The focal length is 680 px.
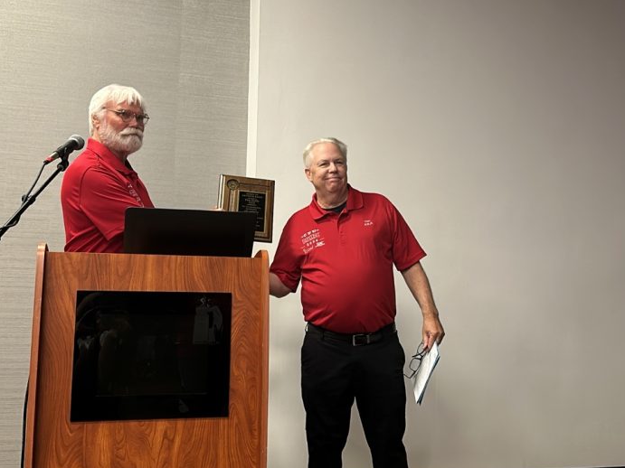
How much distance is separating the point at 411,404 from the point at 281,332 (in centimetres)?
78

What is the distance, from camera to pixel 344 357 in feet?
9.14

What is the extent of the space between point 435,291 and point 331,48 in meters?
1.40

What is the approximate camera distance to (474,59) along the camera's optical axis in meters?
3.87

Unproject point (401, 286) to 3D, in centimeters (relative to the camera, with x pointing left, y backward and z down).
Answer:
(-46, -356, 28)

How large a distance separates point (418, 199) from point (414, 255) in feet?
2.40

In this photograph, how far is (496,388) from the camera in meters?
3.67

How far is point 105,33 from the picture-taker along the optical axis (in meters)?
3.40

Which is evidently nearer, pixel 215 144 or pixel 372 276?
pixel 372 276

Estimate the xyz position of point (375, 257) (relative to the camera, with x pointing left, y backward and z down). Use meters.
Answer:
(-0.27, -2.86, 0.10)

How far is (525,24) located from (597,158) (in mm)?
897

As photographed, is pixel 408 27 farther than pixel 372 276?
Yes

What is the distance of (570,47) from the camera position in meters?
4.05

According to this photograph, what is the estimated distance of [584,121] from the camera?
13.2 feet

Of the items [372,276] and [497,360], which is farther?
[497,360]

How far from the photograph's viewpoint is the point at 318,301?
9.30ft

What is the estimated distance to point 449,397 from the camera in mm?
3581

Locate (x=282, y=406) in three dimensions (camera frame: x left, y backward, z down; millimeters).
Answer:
(144, -3308, 834)

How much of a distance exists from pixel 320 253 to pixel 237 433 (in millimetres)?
1173

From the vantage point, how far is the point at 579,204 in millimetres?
3962

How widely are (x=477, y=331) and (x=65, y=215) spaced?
91.1 inches
